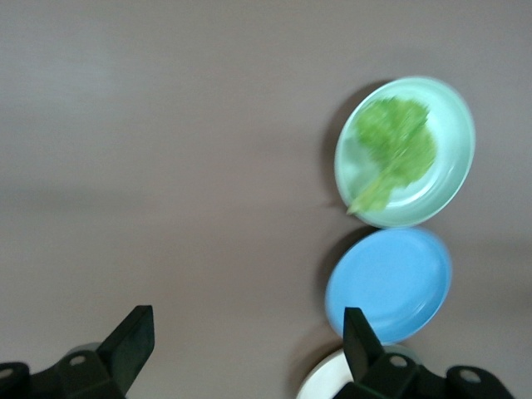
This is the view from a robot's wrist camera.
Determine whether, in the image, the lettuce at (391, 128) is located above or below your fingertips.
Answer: The lettuce at (391, 128) appears above the fingertips in the image.
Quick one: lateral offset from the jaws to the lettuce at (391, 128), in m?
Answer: About 0.166 metres to the right.
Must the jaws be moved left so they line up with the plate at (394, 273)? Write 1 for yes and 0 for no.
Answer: 0
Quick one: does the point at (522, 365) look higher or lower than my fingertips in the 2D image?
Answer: The point at (522, 365) is lower in the 2D image.
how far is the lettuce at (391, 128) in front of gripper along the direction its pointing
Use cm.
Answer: Around 25.9 centimetres to go.
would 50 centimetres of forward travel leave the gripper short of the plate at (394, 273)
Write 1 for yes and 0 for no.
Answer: 0
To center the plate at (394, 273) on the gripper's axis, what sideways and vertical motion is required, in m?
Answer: It's 0.204 metres to the right and 0.076 metres down.
